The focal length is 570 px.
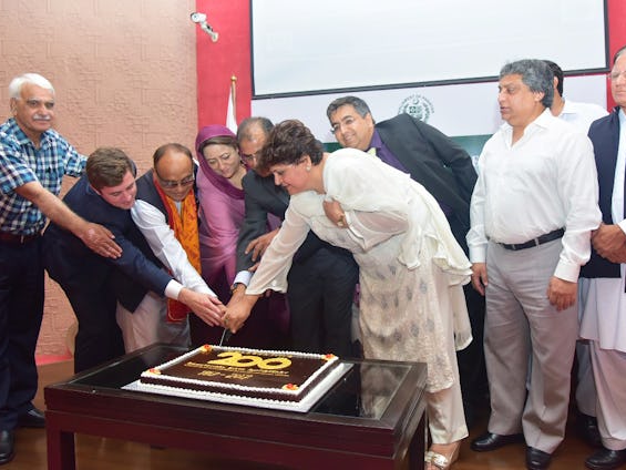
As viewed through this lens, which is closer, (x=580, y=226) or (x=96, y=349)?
(x=580, y=226)

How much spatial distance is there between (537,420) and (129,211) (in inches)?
70.7

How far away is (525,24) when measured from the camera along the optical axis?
3.40m

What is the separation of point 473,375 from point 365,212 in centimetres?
123

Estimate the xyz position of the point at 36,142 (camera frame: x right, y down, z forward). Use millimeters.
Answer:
(-1194, -399, 2493)

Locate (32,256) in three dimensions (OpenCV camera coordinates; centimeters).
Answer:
(-120, 9, 248)

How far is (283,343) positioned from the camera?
267 centimetres

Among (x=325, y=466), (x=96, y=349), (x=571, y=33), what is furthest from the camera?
(x=571, y=33)

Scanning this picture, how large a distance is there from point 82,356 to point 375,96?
2350mm

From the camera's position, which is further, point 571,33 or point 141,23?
point 141,23

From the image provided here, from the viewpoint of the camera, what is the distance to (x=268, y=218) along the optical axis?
249 cm

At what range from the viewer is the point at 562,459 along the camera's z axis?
2169 millimetres

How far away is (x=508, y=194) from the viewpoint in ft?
6.63

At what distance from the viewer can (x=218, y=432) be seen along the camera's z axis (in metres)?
1.38

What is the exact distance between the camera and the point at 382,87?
3.70 meters

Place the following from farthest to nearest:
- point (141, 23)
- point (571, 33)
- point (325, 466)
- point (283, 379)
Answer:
point (141, 23) > point (571, 33) > point (283, 379) > point (325, 466)

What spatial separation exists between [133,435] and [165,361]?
395 mm

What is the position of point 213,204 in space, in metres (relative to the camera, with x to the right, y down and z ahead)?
(-0.44, -0.13, 2.53)

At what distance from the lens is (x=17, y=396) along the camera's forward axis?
255 cm

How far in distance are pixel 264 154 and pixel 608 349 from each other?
4.65ft

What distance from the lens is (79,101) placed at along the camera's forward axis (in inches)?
151

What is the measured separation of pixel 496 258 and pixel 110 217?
1506 mm

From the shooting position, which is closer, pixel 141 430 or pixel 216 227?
pixel 141 430
